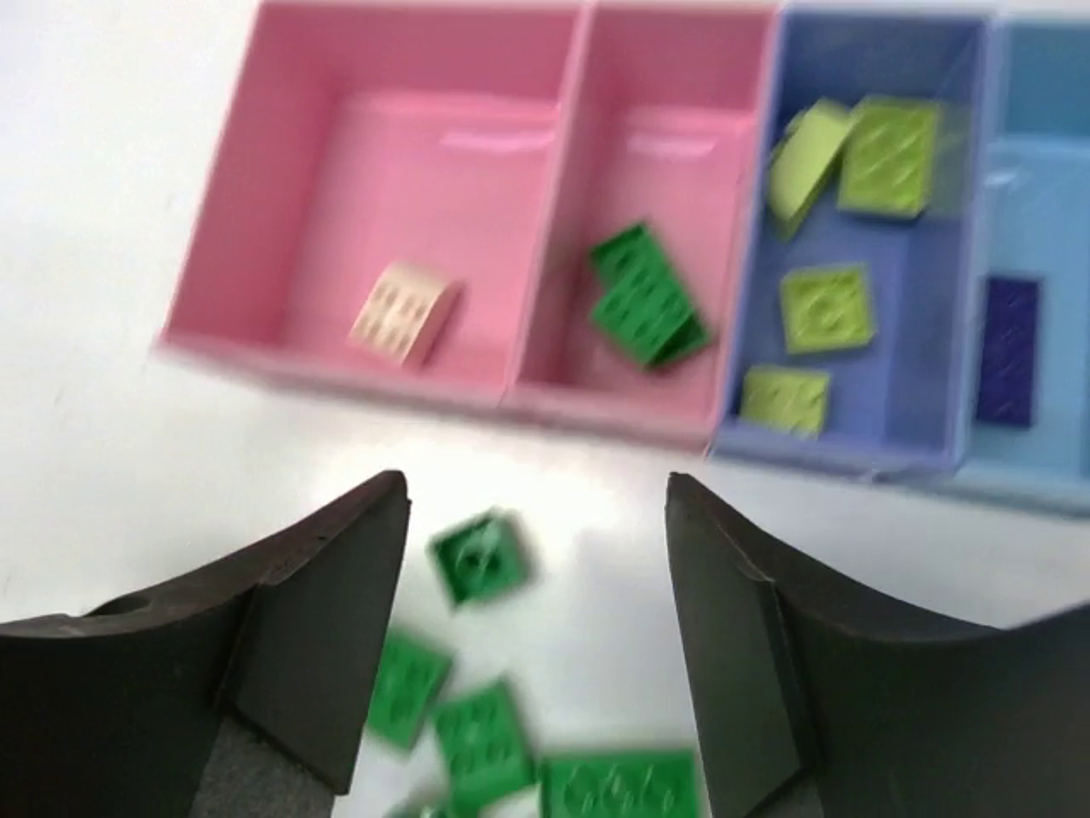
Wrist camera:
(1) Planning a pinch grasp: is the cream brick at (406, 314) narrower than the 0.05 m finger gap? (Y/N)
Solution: Y.
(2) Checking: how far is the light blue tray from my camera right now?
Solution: 0.284 m.
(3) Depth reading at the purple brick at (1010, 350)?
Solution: 0.266 m.
